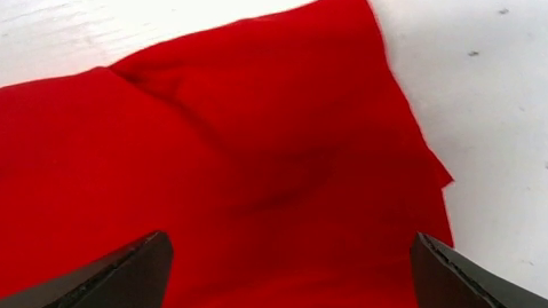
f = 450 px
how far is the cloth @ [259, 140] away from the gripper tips Around 8.8 cm.
